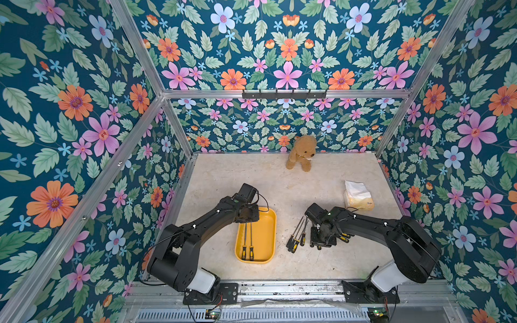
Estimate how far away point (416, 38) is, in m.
0.788
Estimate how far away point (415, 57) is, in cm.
84.7
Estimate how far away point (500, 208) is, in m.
0.601
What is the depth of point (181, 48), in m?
0.812
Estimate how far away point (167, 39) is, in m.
0.782
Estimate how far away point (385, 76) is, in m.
0.904
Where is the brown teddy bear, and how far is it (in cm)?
(303, 151), 101.8 cm
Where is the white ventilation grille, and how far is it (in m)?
(143, 315), 0.714 m
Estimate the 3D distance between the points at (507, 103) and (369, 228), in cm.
55.4
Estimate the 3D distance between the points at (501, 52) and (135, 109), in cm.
127.3
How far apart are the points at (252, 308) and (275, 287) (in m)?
0.112
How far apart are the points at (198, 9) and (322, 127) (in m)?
0.768
